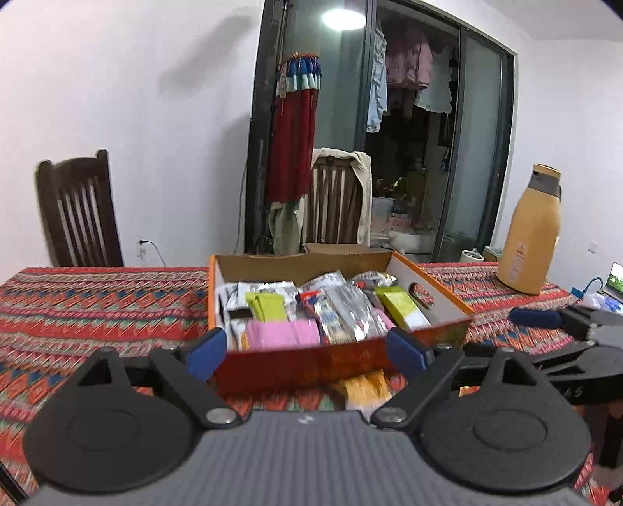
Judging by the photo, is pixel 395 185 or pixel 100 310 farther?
pixel 395 185

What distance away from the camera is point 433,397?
0.066m

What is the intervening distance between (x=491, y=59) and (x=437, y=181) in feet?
5.778

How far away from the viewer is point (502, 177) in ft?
7.230

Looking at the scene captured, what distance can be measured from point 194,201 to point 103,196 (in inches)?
34.26

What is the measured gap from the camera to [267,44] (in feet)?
4.505

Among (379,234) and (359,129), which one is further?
(379,234)

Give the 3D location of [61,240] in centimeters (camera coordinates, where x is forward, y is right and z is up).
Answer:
(54.6, -62.8, 5.1)

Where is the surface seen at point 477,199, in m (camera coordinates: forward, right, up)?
(2.285, 1.538, 0.547)

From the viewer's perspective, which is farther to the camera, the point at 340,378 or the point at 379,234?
the point at 379,234

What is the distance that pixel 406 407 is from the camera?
0.205 ft

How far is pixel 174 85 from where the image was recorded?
1342mm

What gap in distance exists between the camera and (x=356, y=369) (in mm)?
292

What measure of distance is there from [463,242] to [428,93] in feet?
4.923

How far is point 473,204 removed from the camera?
2.300 metres

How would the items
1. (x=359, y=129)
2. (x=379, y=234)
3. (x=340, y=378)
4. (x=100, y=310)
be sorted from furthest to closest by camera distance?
(x=379, y=234) > (x=359, y=129) > (x=100, y=310) > (x=340, y=378)

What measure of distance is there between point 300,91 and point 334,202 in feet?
2.042

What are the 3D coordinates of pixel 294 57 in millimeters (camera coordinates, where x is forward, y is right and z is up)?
(1131, -63, 957)

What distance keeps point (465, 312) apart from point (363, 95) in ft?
6.027

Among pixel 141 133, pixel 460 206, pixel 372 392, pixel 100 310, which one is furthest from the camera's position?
pixel 460 206

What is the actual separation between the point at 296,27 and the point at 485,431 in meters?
2.125

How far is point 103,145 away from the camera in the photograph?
2.641 ft

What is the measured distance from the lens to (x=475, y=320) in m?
0.439
